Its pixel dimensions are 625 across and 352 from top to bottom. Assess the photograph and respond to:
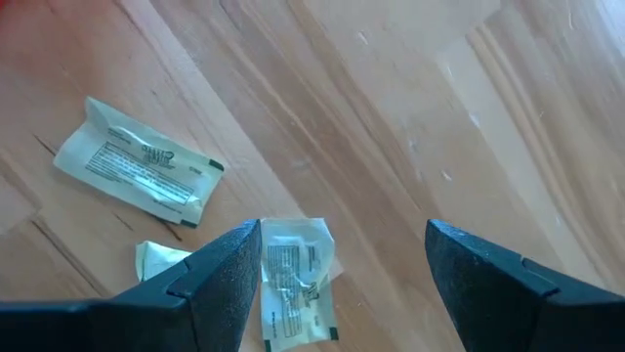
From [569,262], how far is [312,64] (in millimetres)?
158

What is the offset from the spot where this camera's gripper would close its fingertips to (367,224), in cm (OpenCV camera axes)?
(1.3, 0.3, 3.8)

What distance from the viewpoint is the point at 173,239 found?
0.141m

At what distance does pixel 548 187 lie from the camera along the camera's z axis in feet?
0.500

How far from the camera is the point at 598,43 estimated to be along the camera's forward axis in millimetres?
149

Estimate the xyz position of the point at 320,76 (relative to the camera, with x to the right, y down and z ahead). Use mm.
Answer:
(2, -45, 141)

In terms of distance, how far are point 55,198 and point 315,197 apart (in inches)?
4.43

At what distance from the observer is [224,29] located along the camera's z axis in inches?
5.38

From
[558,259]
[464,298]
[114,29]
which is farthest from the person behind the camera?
[558,259]

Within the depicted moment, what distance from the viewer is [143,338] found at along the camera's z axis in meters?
0.046

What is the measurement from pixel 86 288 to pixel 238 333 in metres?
0.097

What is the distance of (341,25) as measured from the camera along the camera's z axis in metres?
0.140

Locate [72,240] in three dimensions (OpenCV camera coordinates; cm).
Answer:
(-10.6, 2.7, 13.7)

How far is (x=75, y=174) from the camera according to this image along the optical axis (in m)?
0.132

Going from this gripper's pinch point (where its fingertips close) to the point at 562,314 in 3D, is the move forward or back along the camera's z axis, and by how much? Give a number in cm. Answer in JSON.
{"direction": "back", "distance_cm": 5.4}

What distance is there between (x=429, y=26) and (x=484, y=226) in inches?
3.78

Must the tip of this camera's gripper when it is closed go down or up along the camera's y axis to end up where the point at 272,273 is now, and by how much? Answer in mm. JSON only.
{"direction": "down", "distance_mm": 25}

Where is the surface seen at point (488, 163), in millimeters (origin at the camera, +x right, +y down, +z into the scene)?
(81, -7, 149)

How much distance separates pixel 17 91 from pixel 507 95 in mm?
214

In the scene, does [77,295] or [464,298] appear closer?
[464,298]

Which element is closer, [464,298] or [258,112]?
[464,298]

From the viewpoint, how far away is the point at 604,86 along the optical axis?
5.93 inches

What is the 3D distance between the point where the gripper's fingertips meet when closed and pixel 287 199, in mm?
43

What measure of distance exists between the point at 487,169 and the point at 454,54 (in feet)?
0.182

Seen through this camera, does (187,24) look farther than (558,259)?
No

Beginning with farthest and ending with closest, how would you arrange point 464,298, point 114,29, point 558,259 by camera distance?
point 558,259 > point 114,29 > point 464,298

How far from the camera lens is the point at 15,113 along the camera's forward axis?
13.2 centimetres
